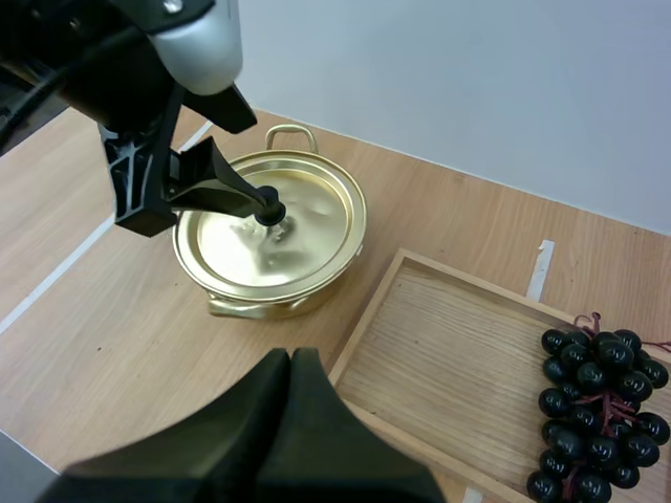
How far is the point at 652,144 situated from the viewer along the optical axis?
0.355 metres

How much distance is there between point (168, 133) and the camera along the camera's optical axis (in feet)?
0.642

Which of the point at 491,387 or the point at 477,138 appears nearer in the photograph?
the point at 491,387

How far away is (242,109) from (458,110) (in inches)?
9.66

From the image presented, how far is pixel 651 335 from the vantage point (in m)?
0.356

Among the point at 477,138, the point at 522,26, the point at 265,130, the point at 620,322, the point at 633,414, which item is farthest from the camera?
the point at 265,130

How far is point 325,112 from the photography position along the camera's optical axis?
512 mm

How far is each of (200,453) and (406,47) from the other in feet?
1.363

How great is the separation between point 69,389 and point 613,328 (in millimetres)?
486

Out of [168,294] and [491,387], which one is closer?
[491,387]

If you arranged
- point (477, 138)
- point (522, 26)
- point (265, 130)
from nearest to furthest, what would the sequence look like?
1. point (522, 26)
2. point (477, 138)
3. point (265, 130)

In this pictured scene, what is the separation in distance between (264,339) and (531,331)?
238mm

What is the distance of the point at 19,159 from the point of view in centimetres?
52.9

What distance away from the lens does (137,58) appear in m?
0.174

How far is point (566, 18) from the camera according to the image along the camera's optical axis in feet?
1.021

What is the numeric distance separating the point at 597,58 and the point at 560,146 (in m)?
0.091

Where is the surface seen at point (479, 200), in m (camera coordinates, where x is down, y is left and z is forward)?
(-0.061, -0.158, 0.454)

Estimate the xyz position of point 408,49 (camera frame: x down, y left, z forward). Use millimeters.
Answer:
(-200, -68, 393)

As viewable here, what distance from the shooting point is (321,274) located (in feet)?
1.060

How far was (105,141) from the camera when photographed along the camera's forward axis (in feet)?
0.663

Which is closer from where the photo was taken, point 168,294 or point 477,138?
point 168,294

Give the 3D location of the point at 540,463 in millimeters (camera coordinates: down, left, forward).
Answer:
(148, -144, 285)

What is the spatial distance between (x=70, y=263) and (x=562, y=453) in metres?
0.482
